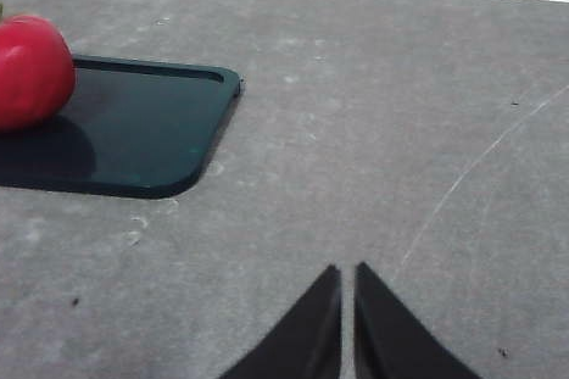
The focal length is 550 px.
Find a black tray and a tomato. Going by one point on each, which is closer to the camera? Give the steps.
Black tray: at (129, 134), depth ≈ 36.6 cm
Tomato: at (6, 71), depth ≈ 32.2 cm
Comparison: 32.2 < 36.6
Closer: tomato
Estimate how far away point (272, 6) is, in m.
0.605
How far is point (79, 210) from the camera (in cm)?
30.7
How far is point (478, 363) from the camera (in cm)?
24.3
